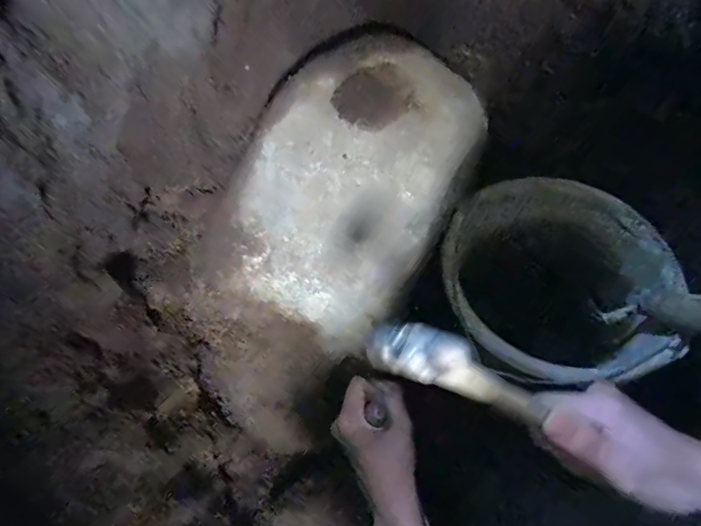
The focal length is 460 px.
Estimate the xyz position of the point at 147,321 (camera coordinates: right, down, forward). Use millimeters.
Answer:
(-208, 60, 471)

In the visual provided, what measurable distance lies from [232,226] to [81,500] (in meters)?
0.28

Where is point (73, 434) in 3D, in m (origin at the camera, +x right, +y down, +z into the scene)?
(-0.230, 0.142, 0.381)

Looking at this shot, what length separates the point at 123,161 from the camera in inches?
15.71

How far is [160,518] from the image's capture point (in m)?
0.42

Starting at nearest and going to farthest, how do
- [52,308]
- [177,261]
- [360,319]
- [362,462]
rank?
[52,308] → [362,462] → [360,319] → [177,261]

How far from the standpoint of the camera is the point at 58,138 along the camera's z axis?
1.155 feet

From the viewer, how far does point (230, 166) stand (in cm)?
50.2

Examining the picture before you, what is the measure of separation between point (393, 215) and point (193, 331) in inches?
10.40

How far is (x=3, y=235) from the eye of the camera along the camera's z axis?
13.14 inches

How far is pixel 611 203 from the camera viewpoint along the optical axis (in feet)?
1.68

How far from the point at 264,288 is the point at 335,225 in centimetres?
11.2

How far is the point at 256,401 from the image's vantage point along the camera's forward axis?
1.707 feet

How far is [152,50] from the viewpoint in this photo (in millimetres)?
386

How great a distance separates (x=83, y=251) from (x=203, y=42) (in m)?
0.21

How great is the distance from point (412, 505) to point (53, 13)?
481mm

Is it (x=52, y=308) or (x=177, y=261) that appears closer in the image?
(x=52, y=308)

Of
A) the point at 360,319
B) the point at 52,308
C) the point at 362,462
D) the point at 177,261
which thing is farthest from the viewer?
the point at 177,261

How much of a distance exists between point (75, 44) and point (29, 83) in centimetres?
4.8

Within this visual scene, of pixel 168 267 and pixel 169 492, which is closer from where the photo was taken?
pixel 169 492

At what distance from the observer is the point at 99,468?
1.285 feet

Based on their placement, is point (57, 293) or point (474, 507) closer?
point (57, 293)

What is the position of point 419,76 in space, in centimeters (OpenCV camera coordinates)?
(6.2, -16.7, 41.2)
